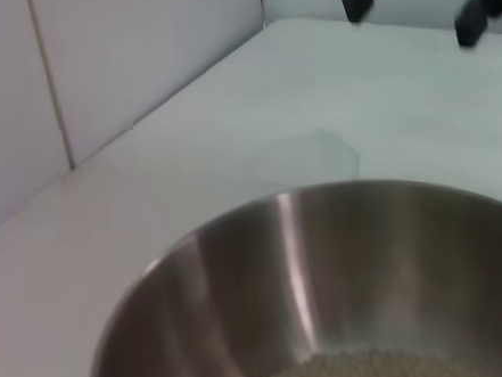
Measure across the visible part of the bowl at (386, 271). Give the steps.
True size: about 9.1 cm
Edge pixels: (380, 180), (380, 349)
Apparent size = 349 - 180 = 169 px
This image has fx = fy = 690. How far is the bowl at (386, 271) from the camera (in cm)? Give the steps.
Distance from the camera = focal length * true size / apparent size = 690 * 9.1 / 169 = 37.2 cm
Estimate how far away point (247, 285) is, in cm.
35.7
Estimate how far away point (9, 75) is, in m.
0.500
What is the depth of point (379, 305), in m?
0.378
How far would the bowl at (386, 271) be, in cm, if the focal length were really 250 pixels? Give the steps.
Distance from the camera = focal length * true size / apparent size = 250 * 9.1 / 169 = 13.5 cm
